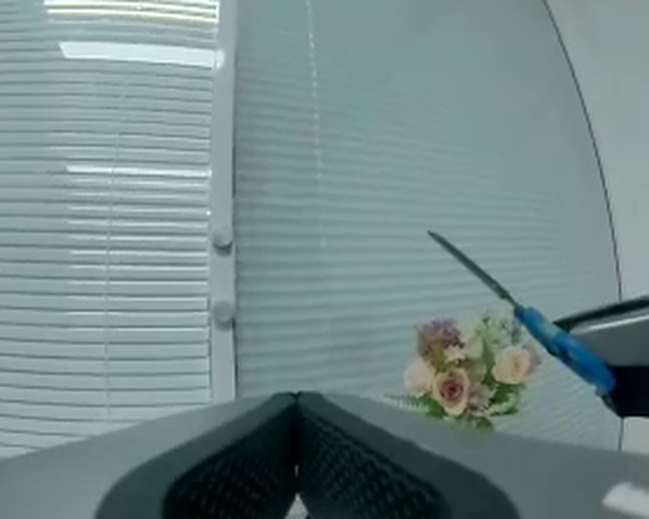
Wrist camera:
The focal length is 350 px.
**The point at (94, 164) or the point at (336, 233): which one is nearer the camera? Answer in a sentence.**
In the comparison between the point at (94, 164) and the point at (336, 233), the closer to the camera is the point at (94, 164).

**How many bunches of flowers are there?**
There is one bunch of flowers.

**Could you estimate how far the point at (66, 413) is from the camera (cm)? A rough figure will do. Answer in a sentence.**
The distance between the lens and the point at (66, 413) is 41 centimeters.

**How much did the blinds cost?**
Can't tell from the photo.

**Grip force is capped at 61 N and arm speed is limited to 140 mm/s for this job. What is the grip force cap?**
The grip force cap is 61 N.

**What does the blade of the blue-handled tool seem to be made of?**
It seems to be made of metal.

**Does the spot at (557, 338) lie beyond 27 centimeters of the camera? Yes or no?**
no

